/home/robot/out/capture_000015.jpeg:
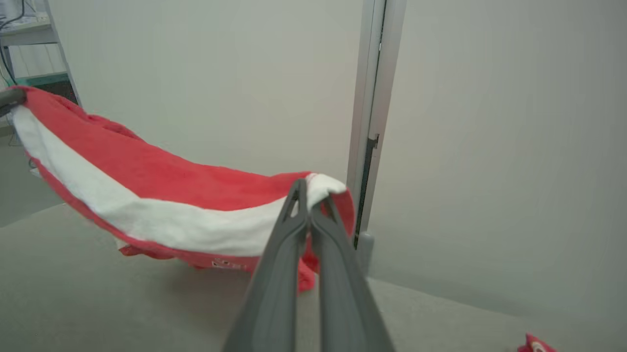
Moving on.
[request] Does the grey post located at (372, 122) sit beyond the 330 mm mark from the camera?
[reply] yep
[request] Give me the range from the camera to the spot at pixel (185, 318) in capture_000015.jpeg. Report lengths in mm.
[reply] From where the picture was taken, the spot at pixel (185, 318) in capture_000015.jpeg is about 298 mm away.
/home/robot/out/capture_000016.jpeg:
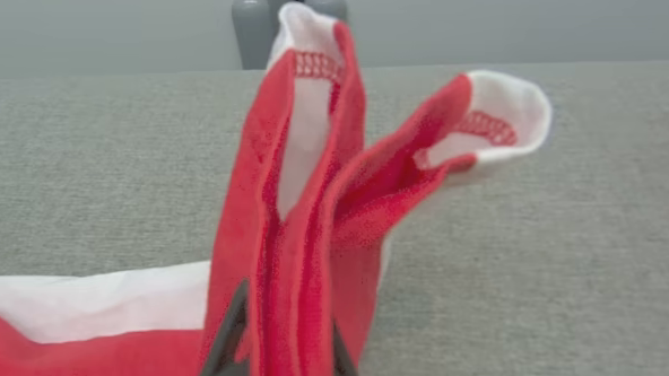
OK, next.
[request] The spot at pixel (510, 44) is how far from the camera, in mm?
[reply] The spot at pixel (510, 44) sits 570 mm from the camera.
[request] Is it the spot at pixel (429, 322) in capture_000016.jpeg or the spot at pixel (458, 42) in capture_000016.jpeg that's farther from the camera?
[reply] Between the spot at pixel (429, 322) in capture_000016.jpeg and the spot at pixel (458, 42) in capture_000016.jpeg, the more distant from the lens is the spot at pixel (458, 42) in capture_000016.jpeg.
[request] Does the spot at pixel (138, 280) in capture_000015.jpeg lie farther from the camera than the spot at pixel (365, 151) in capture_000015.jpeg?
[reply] nope
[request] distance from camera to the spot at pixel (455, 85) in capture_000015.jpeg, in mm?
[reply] Seen from the camera, the spot at pixel (455, 85) in capture_000015.jpeg lies at a depth of 425 mm.
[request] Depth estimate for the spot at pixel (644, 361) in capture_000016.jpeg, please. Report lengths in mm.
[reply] The picture puts the spot at pixel (644, 361) in capture_000016.jpeg at a depth of 174 mm.
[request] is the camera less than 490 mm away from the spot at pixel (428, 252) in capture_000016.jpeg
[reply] yep
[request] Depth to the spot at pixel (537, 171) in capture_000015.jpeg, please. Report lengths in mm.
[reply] From the lens, the spot at pixel (537, 171) in capture_000015.jpeg is about 428 mm away.
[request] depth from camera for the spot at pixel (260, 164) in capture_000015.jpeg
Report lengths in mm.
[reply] Looking through the camera, the spot at pixel (260, 164) in capture_000015.jpeg is about 624 mm away.
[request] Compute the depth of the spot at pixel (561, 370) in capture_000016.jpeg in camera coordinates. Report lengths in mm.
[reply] Relative to the camera, the spot at pixel (561, 370) in capture_000016.jpeg sits at a depth of 172 mm.
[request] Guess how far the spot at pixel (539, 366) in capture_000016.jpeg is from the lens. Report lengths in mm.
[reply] The picture puts the spot at pixel (539, 366) in capture_000016.jpeg at a depth of 173 mm.
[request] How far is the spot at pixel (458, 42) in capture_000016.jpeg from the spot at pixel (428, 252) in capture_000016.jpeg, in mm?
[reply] A straight line from the spot at pixel (458, 42) in capture_000016.jpeg to the spot at pixel (428, 252) in capture_000016.jpeg would be 413 mm long.
